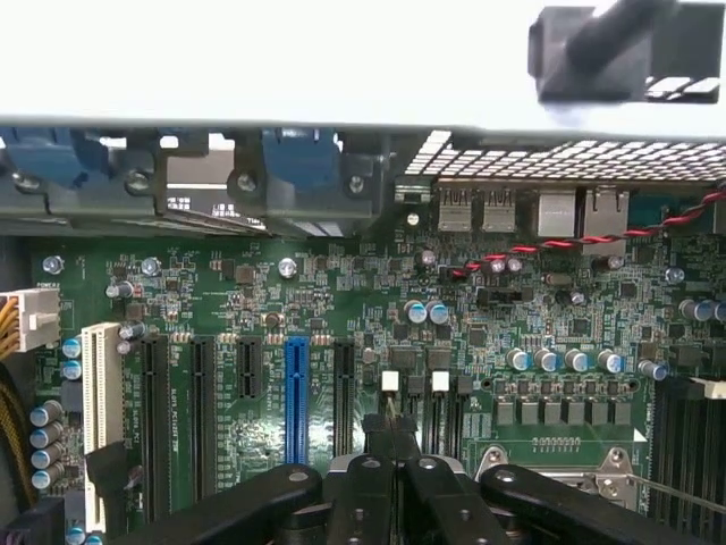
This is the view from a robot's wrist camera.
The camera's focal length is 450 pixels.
Could you estimate how far the point at (138, 454) is from the camera? 19.7 cm
distance from camera to the point at (50, 394)? 19.5 cm
Depth of the point at (87, 336) from the viewer? 17.9 cm
Is the separation between the point at (174, 337) and the camera under 40 cm? Write 1 for yes and 0 for no. 1
how far away is the point at (134, 502) from the camera in this shot 19.8 cm
Please tell me the depth of the point at (537, 305) as seen from the camera. 19.8 cm
Let me know the depth of the point at (40, 400). 19.5 cm
